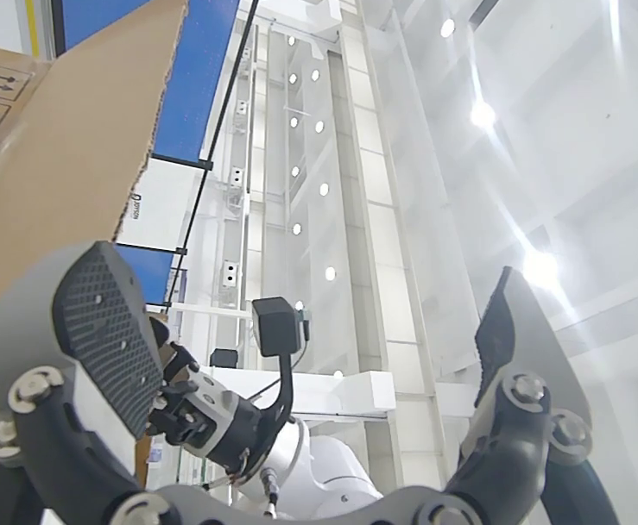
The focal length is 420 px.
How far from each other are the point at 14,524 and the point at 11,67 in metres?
0.298

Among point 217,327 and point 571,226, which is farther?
point 217,327

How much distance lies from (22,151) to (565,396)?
254mm

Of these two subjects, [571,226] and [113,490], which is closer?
[113,490]

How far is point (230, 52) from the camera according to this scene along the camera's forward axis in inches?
112.54

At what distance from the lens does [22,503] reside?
72 millimetres

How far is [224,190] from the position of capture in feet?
23.180

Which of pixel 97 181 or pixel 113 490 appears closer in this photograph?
pixel 113 490

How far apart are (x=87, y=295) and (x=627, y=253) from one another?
4.694 meters

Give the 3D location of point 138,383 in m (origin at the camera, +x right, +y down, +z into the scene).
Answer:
(-0.048, 0.032, 0.107)

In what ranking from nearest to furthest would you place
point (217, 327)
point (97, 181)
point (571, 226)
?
point (97, 181) < point (571, 226) < point (217, 327)

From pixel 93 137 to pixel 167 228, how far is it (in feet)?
12.839

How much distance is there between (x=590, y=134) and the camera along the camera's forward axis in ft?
13.122

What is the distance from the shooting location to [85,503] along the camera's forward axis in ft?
0.210

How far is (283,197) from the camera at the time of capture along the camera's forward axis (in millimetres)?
7663

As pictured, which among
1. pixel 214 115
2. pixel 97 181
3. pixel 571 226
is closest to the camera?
pixel 97 181

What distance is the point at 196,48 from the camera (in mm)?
2409

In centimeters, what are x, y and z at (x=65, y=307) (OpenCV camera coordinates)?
(-5.4, 1.0, 8.4)

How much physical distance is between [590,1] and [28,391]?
518.4 centimetres

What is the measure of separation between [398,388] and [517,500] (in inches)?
240.40

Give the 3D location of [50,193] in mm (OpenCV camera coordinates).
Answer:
(-117, -30, 171)

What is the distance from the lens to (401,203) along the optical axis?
6368 millimetres

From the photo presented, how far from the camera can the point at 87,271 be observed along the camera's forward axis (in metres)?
0.095
